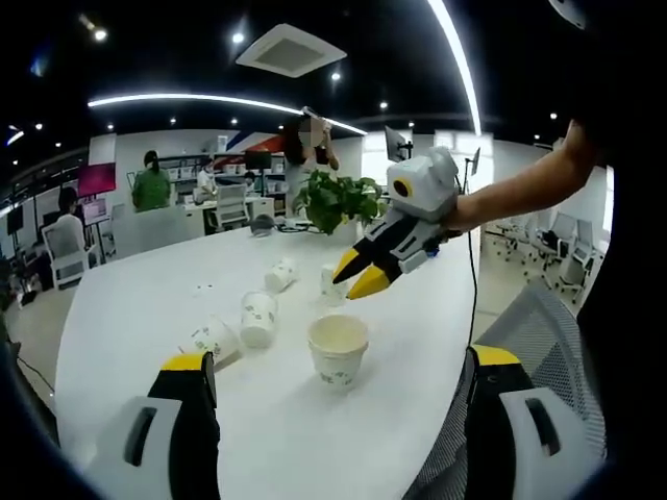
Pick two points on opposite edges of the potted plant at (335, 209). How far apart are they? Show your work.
Physical span: about 25.1 cm
Edges: (321, 230), (356, 180)
Span in the image = sqrt((356 - 321)^2 + (230 - 180)^2) = 61 px
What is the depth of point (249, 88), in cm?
304.3
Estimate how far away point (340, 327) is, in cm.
26.7
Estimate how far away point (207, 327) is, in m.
0.28
